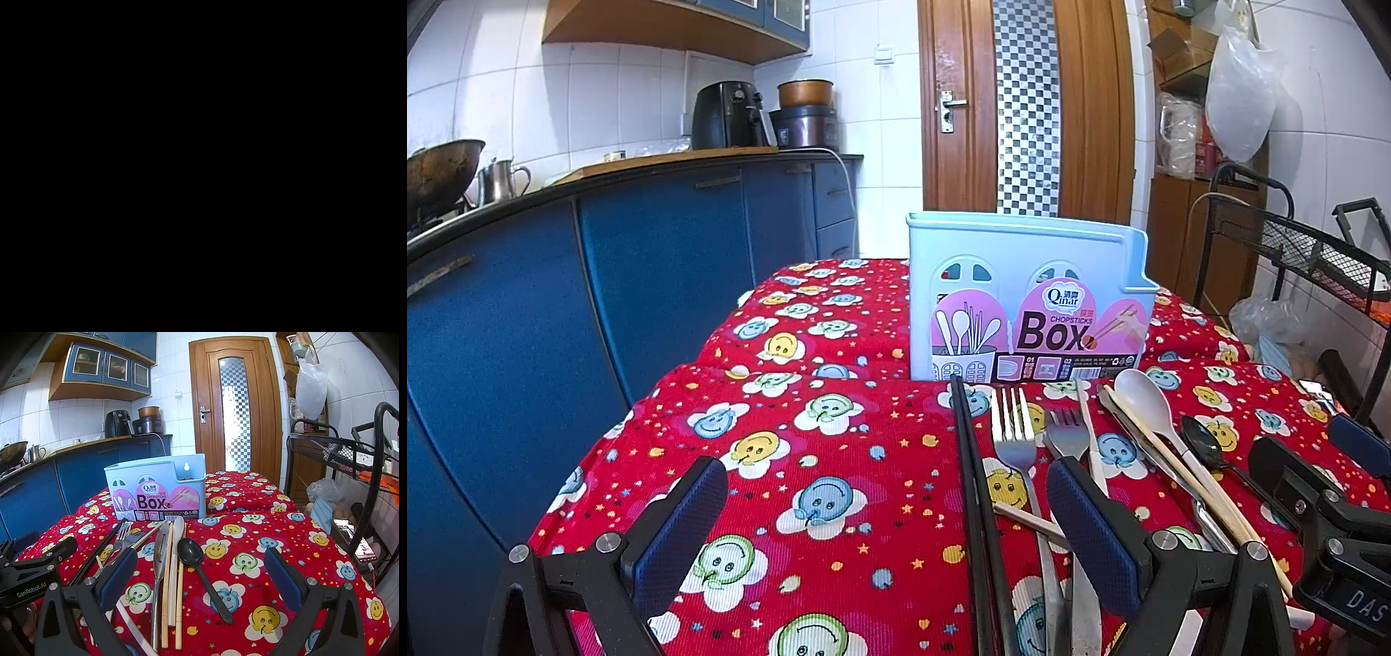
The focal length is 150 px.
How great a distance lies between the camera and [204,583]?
0.14 m

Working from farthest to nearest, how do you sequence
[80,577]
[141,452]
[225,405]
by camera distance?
1. [225,405]
2. [141,452]
3. [80,577]

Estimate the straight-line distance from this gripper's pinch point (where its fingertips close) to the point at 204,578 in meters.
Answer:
0.04

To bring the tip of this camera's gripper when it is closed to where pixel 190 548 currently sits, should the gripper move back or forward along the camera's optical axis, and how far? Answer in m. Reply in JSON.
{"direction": "forward", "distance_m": 0.045}

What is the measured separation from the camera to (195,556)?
0.547ft

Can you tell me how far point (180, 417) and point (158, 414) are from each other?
0.24m

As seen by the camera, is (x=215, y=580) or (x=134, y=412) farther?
(x=134, y=412)

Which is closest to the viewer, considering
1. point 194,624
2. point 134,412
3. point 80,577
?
point 194,624

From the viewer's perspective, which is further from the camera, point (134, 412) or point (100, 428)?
point (134, 412)

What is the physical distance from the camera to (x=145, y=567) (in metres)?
0.17

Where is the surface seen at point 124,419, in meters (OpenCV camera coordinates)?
(-0.647, -0.734, 1.050)

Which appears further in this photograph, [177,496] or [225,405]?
[225,405]

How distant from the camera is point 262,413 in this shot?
3.827 ft

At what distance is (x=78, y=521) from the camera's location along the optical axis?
273 millimetres

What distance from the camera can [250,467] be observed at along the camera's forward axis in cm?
142.6

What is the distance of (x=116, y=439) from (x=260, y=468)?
1276mm

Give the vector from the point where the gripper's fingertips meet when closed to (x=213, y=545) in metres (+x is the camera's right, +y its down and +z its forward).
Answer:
(0.016, 0.016, 0.068)

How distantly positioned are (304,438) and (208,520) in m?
0.30

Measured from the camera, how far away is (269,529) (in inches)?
8.58

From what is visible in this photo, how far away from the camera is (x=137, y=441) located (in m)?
1.05

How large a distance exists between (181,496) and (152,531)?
7.5 centimetres

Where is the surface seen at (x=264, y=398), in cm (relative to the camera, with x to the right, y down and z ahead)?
(60.4, -100.3, 109.2)

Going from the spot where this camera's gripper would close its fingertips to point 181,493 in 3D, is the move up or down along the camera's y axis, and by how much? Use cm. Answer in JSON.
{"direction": "up", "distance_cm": 5.7}

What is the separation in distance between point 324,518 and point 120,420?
56.57 inches

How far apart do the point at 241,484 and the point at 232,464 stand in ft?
3.68

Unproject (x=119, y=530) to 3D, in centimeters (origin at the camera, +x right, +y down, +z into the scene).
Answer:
(-14.3, 4.4, 24.3)

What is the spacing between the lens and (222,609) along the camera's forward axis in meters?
0.11
